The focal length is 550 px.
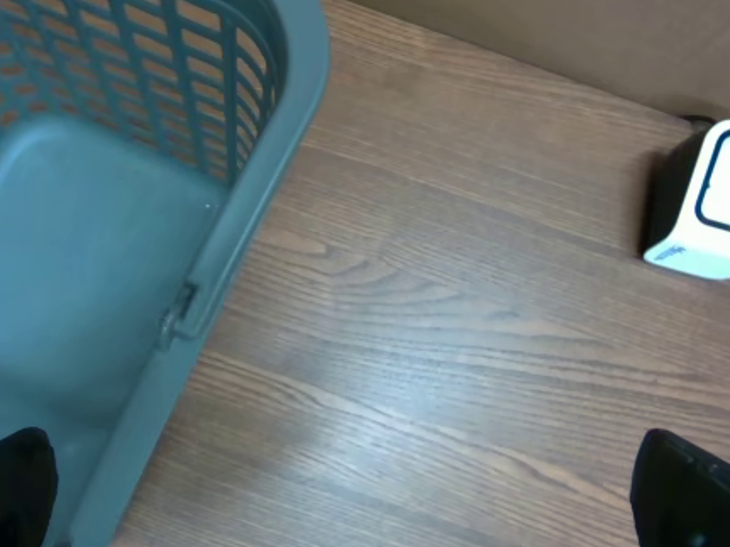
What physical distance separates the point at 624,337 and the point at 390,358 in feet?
0.725

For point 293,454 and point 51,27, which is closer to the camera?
point 51,27

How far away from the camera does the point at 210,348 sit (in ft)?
1.536

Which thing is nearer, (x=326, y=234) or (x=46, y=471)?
(x=46, y=471)

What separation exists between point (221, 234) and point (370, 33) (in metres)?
0.420

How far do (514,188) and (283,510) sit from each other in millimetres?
359

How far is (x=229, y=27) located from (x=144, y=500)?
14.40 inches

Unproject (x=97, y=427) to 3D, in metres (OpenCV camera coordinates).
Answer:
(-0.216, 0.125, 0.433)

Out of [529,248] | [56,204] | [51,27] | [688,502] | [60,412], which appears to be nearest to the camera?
[688,502]

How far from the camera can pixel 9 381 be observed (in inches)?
16.97

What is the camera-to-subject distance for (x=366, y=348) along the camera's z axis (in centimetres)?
48.7

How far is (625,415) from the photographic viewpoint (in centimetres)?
50.7

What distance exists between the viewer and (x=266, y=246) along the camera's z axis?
0.494 metres

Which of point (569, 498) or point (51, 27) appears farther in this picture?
point (569, 498)

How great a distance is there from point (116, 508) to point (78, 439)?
0.287 meters

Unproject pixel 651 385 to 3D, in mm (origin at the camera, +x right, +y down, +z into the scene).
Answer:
(261, 102, 516)

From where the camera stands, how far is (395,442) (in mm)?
474

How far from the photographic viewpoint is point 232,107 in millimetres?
341

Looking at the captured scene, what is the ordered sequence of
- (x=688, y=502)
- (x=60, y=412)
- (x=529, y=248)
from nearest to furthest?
(x=688, y=502)
(x=60, y=412)
(x=529, y=248)

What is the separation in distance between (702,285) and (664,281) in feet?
0.125

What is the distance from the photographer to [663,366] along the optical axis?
20.53 inches

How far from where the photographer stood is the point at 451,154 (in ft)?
1.763

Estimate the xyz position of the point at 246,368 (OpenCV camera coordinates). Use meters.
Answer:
(-0.102, 0.081, 0.469)
